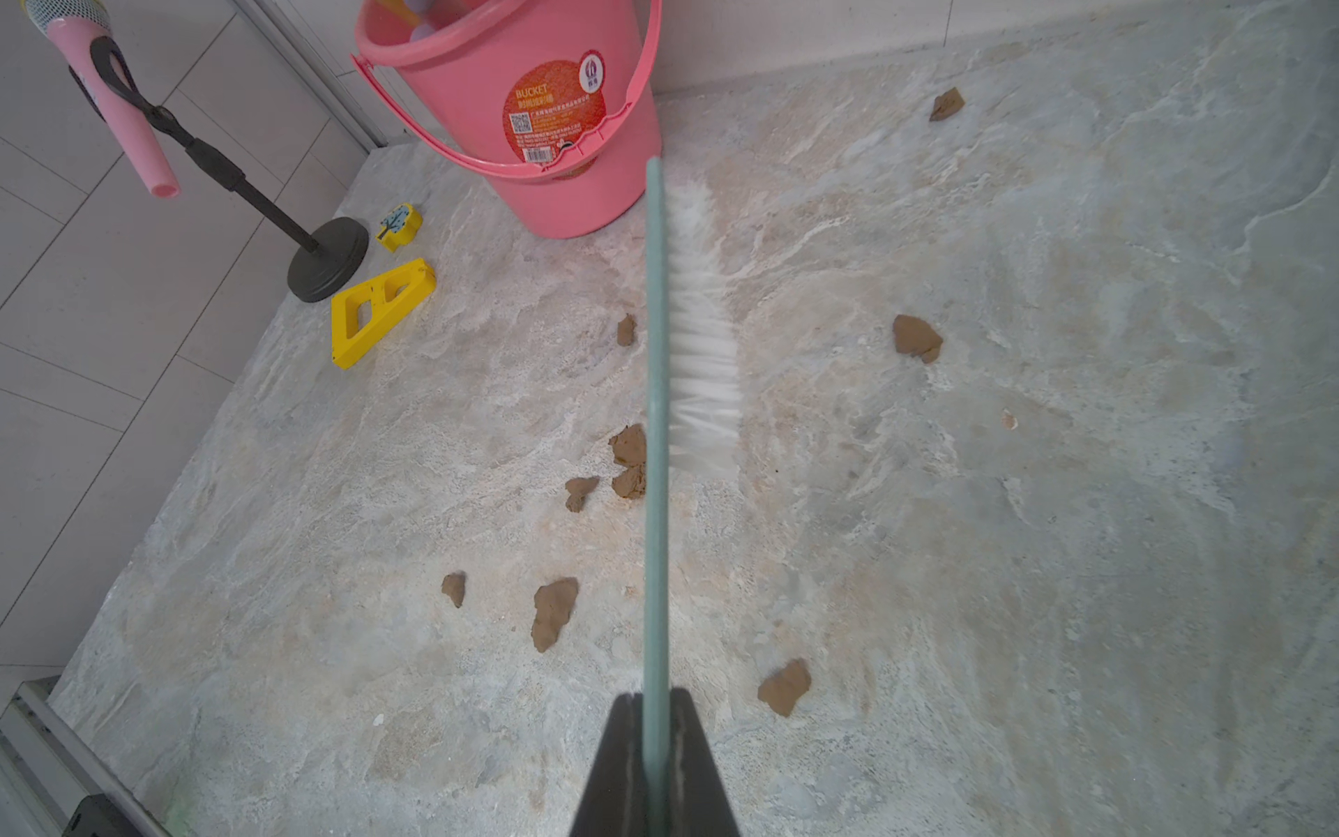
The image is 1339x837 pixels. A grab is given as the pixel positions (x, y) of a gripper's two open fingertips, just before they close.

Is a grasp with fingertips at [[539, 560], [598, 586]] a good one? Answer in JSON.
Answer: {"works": false, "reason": "slips"}

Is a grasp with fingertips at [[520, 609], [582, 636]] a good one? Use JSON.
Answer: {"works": true}

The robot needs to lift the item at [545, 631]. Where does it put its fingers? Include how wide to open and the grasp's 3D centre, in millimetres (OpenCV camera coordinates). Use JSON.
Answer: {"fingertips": [[527, 614], [581, 615]], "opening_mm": 41, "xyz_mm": [-64, 107, 315]}

